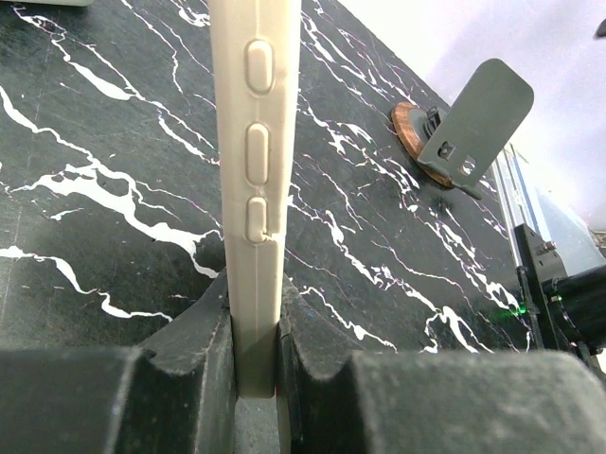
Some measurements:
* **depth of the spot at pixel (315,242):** 218 mm
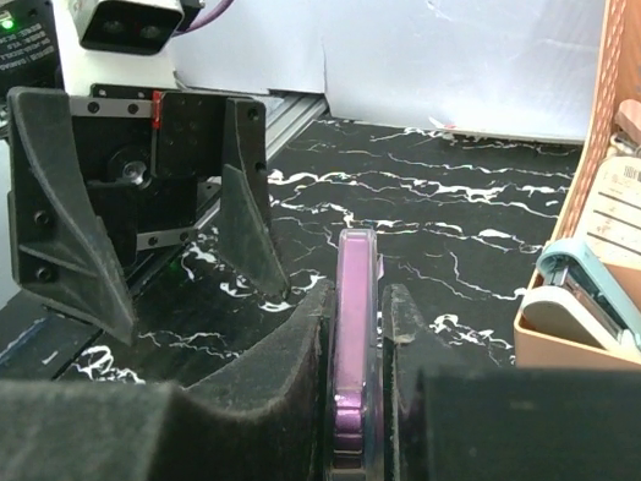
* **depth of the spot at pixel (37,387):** 36 mm
